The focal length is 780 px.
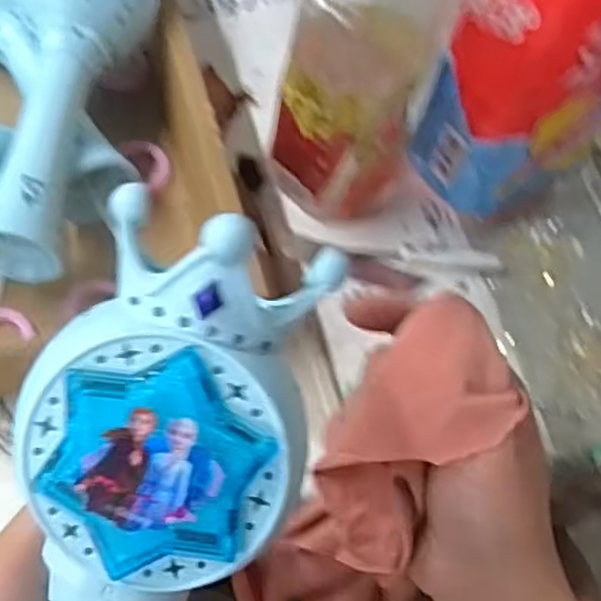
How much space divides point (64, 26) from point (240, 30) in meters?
0.166

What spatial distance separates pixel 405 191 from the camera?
0.484 m

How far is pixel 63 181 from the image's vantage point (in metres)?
0.385

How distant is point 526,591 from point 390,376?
0.308 feet

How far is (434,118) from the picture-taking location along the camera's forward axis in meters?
0.448

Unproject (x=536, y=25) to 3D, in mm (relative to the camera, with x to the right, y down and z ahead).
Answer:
(98, -118, 372)

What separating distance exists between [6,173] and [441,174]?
0.239 m

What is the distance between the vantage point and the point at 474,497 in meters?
0.301

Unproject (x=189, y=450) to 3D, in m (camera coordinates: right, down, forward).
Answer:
(-0.027, 0.036, 0.182)

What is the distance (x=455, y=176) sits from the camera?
0.455 m

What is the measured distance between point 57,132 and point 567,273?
0.952 feet

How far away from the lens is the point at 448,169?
17.96 inches

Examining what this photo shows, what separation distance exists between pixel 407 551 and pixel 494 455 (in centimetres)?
5.5

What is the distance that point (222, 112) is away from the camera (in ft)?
1.629

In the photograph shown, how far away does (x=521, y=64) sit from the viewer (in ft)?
1.280

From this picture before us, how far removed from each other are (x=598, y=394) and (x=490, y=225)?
0.361ft

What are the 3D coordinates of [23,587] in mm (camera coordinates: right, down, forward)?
(-79, 82, 207)

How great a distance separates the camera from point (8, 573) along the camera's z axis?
0.669 ft
